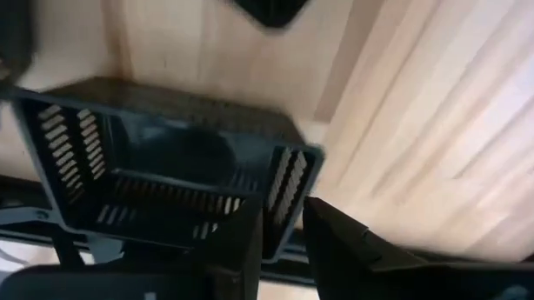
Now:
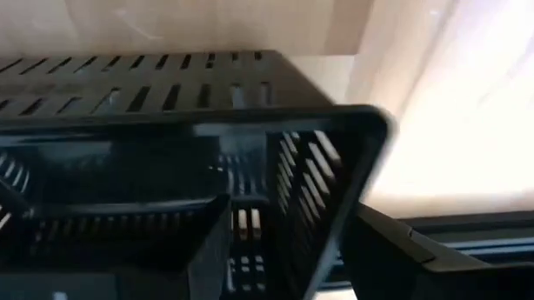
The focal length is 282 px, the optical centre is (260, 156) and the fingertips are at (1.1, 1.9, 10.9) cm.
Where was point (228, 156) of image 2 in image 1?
[238, 163]
